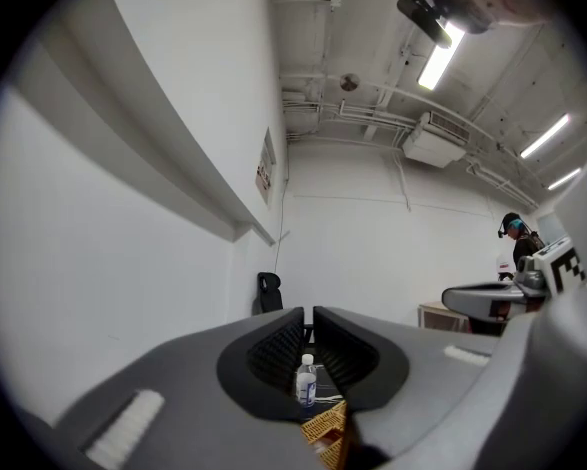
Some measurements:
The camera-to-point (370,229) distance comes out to 5 feet.
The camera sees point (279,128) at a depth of 5 feet.
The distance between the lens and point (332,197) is 6 feet.
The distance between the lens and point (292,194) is 6 feet.
